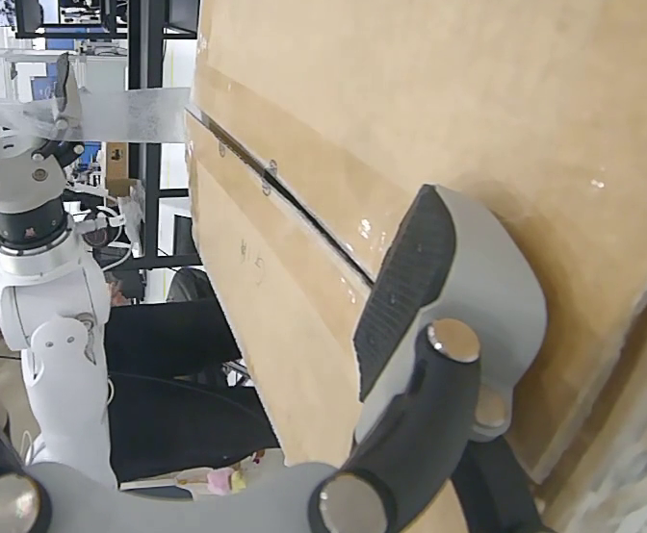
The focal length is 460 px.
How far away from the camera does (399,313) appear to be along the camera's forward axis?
0.297 ft

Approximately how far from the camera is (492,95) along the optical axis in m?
0.098

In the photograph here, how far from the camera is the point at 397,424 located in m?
0.074

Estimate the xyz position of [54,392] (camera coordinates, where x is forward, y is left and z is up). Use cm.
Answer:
(41.6, 24.4, -12.2)

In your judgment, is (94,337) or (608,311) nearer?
(608,311)

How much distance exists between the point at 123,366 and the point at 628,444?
87.9cm

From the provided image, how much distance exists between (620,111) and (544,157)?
0.60 inches

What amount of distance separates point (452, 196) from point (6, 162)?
0.327m

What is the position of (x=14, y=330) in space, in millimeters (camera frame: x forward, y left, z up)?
(382, 268, -65)

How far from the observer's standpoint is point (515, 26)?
3.53 inches

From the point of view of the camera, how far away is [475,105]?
10.2cm

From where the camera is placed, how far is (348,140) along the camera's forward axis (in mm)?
149

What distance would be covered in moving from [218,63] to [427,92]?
0.194m

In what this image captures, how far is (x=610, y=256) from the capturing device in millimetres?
83

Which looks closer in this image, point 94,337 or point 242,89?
point 242,89

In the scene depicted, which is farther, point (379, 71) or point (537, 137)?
point (379, 71)

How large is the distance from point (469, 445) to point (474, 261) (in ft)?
0.096

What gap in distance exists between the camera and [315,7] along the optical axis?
0.154m

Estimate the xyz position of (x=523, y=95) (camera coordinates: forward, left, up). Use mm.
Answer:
(92, -37, 31)

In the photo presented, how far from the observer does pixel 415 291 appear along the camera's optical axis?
0.294ft

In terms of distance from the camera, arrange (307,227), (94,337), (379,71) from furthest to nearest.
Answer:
(94,337)
(307,227)
(379,71)

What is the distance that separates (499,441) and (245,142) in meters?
0.179

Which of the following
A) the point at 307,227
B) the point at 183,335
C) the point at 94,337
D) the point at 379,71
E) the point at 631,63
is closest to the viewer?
the point at 631,63
